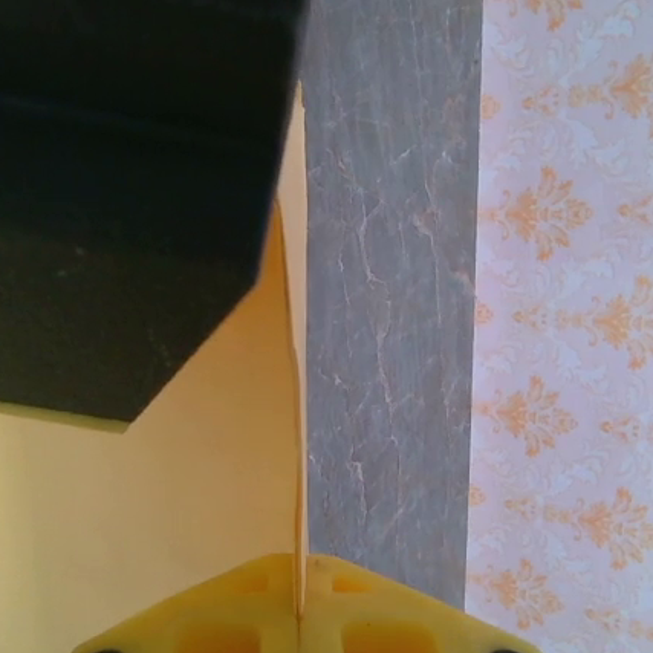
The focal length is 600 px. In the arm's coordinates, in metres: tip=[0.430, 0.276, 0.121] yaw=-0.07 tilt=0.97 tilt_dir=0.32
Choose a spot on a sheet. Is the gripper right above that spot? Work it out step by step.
Sheet: pixel (84, 517)
Spot straight below the gripper: (9, 472)
Offset right in the picture ≈ 0.013 m
Offset up in the picture ≈ -0.013 m
Picture right, in the arm's axes = (cos(yaw), sin(yaw)) = (cos(-0.07), sin(-0.07)) = (0.998, -0.070)
Picture up, in the arm's axes = (-sin(yaw), cos(yaw)) = (0.070, 0.998)
Move = offset right * picture right + offset up * picture up = 0.013 * (0.998, -0.070) + (-0.013) * (0.070, 0.998) = (0.012, -0.014) m
Target = tip + move = (0.430, 0.276) + (0.012, -0.014) = (0.442, 0.262) m
Length of the move = sqrt(0.012^2 + (-0.014)^2) = 0.018 m
Lined up (within 0.02 m)? 0.018 < 0.02, so yes
